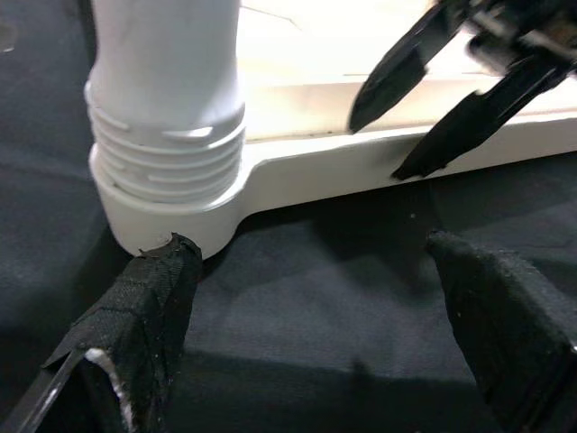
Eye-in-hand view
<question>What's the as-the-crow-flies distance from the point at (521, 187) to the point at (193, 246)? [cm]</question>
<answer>Just about 26.6 centimeters.</answer>
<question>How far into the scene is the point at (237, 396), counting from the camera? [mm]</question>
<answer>Looks like 144 millimeters.</answer>
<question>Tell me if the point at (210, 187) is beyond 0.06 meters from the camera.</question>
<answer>Yes</answer>
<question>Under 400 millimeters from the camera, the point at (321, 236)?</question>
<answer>Yes</answer>
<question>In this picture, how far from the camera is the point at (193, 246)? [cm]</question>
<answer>Around 9.6 centimeters.</answer>
